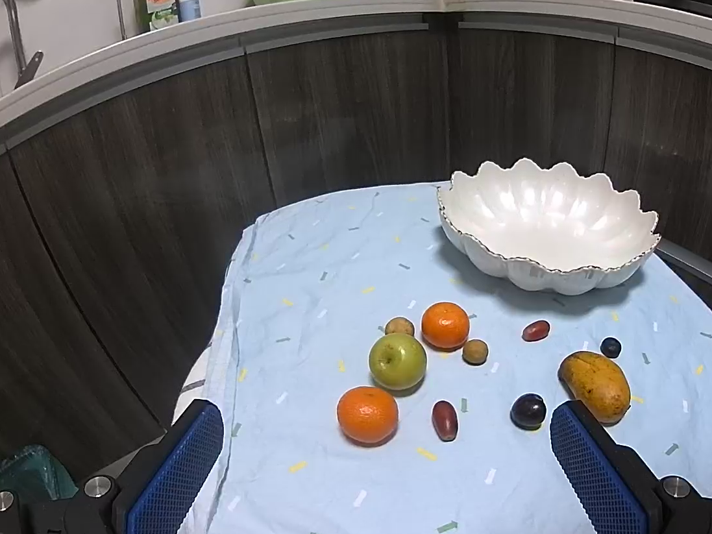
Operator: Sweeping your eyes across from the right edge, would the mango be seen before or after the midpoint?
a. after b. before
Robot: b. before
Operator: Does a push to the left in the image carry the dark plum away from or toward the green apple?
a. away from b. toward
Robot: b. toward
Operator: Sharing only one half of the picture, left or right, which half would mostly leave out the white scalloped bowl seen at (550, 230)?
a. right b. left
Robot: b. left
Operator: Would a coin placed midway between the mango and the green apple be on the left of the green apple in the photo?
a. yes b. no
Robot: b. no
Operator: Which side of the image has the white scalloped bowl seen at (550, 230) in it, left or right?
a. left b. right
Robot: b. right
